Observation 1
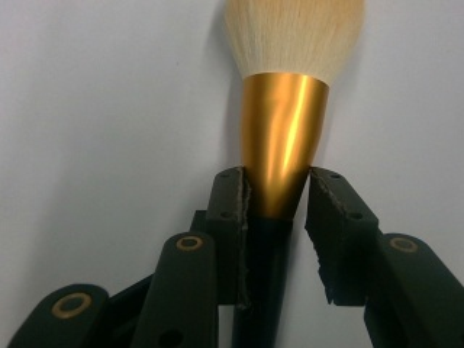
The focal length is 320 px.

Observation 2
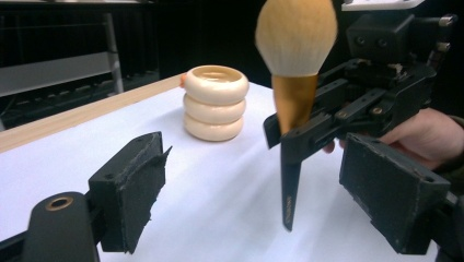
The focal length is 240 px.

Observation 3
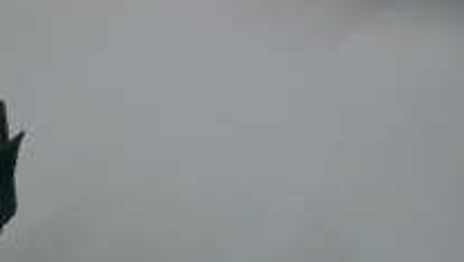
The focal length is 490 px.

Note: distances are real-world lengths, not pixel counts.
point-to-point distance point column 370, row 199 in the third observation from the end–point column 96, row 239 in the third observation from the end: 10.4cm
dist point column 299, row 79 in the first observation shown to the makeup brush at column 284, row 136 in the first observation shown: 1.6cm
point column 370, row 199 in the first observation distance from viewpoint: 11.9cm
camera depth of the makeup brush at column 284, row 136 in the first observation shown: 8.7cm
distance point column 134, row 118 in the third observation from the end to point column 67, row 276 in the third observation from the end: 6.3cm
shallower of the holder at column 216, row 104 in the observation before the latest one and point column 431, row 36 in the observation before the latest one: Point column 431, row 36 in the observation before the latest one
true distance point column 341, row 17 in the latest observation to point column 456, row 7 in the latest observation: 11.0cm
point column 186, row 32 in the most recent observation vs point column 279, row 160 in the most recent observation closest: Point column 279, row 160 in the most recent observation
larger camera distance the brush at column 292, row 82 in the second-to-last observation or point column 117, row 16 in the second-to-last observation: Point column 117, row 16 in the second-to-last observation
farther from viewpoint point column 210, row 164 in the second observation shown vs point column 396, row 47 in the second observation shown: Point column 210, row 164 in the second observation shown
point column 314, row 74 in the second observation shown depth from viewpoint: 15.9cm
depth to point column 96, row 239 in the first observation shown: 11.8cm
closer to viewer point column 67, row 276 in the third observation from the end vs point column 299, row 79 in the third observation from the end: Point column 299, row 79 in the third observation from the end
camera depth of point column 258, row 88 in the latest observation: 27.4cm
